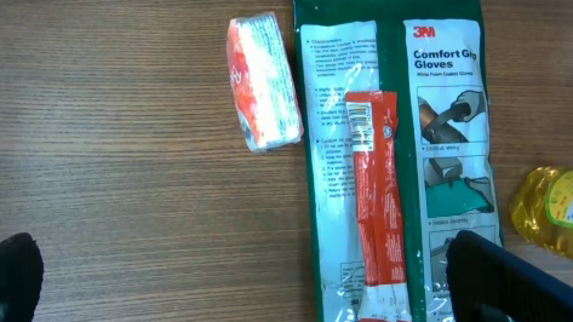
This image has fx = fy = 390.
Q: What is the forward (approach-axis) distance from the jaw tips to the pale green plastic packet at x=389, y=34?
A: 19.1 centimetres from the fingertips.
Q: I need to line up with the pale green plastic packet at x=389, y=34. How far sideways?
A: My estimate is 9.6 centimetres to the right.
